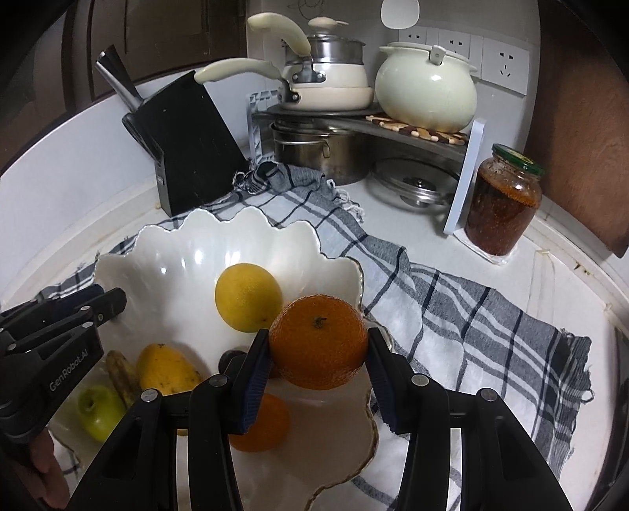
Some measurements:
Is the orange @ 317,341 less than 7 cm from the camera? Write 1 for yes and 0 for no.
0
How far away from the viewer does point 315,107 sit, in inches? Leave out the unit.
12.7
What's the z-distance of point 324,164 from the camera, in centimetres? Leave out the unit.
38.0
